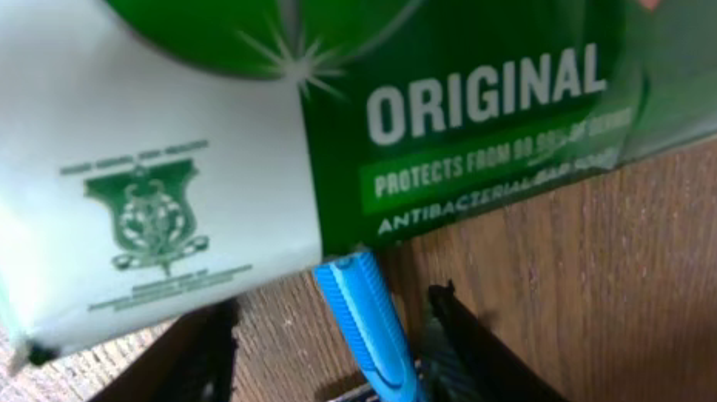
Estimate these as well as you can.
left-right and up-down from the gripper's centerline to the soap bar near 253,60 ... Left: 0.4 centimetres / up: 6.2 centimetres.
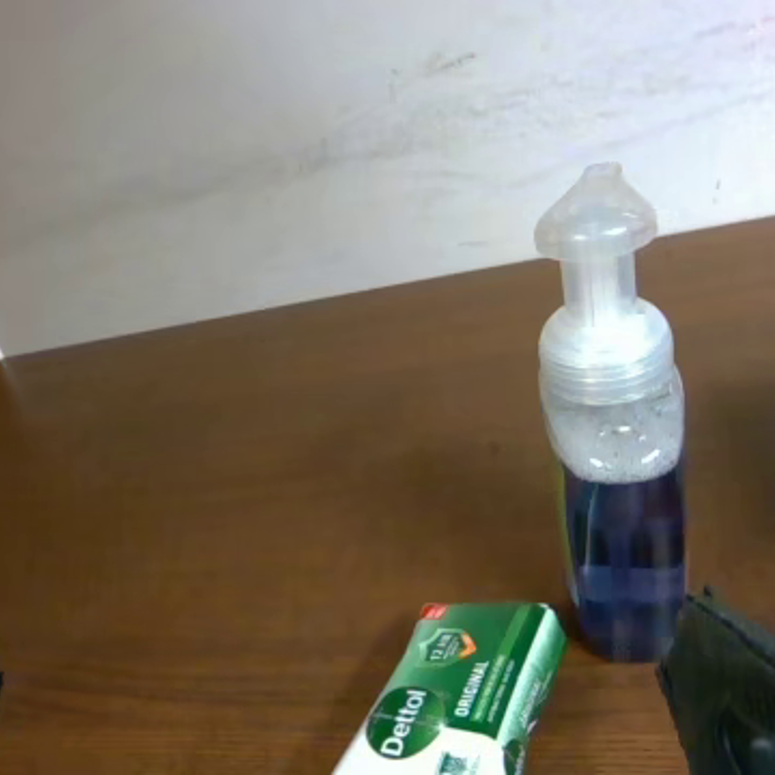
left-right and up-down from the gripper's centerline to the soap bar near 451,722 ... Right: 3.7 centimetres / down: 11.8 centimetres.
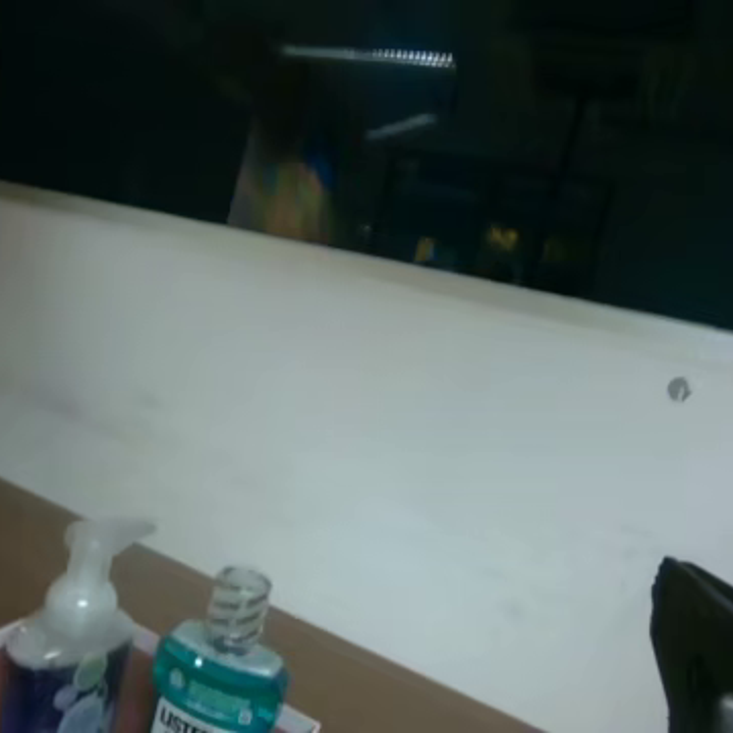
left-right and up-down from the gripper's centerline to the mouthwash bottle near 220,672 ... Left: 3.8 centimetres / down: 22.5 centimetres.
